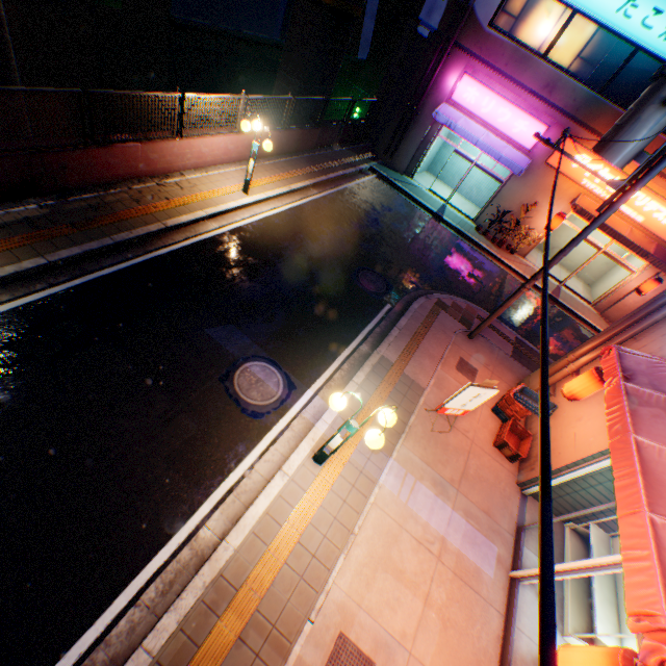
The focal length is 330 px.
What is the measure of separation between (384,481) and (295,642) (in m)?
2.89

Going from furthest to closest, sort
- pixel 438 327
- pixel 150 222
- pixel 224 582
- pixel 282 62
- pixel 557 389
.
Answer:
pixel 282 62, pixel 438 327, pixel 557 389, pixel 150 222, pixel 224 582

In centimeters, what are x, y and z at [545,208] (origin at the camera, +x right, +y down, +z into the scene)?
(1048, -613, 1641)

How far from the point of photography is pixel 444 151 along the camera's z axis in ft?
65.9

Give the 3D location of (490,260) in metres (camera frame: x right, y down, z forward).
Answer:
(7.87, -3.61, 16.62)

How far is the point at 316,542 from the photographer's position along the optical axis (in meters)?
5.49

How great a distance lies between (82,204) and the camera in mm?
8078

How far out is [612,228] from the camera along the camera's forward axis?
14992 millimetres

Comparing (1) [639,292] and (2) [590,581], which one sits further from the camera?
(1) [639,292]

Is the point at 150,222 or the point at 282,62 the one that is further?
the point at 282,62

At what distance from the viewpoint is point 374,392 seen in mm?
7984

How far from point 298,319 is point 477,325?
675 cm

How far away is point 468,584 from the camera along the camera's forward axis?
19.8 ft

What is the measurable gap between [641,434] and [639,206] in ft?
48.5

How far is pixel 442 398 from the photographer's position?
8812 mm

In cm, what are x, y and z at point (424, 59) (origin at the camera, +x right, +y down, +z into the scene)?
(431, -1294, 1577)

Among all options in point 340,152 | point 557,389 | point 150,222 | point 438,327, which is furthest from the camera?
point 340,152

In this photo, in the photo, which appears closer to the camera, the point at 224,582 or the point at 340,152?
the point at 224,582

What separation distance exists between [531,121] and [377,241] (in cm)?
943

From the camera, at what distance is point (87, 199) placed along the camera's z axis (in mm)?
8250

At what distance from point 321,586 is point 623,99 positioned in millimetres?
19975

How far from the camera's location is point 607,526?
723cm

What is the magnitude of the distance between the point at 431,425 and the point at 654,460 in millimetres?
4051
